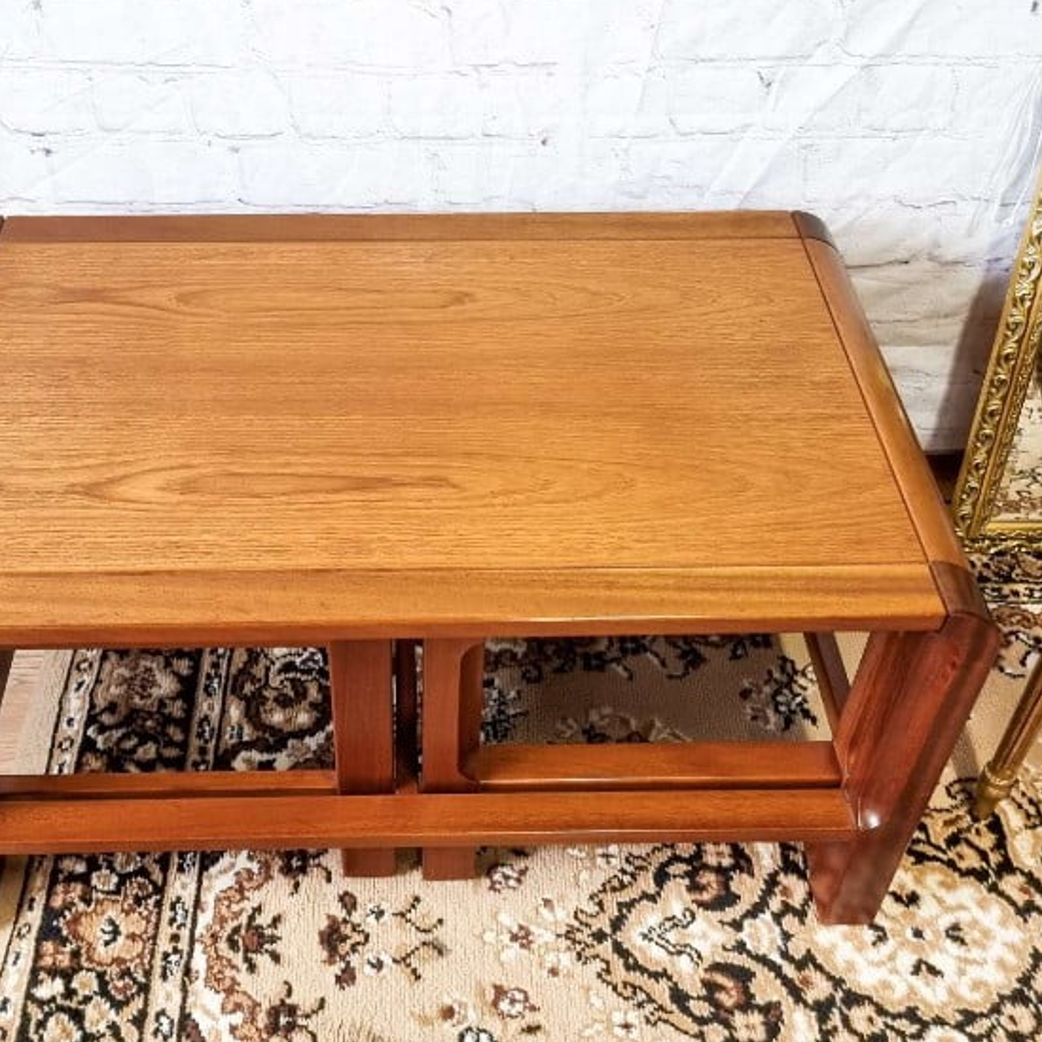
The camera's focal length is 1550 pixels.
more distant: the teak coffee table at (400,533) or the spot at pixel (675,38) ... spot at pixel (675,38)
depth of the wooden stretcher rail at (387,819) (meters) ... 1.20
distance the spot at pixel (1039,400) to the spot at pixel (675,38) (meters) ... 0.51
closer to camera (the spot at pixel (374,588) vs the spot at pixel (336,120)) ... spot at pixel (374,588)
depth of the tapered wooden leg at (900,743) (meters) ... 1.14
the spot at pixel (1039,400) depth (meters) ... 1.49
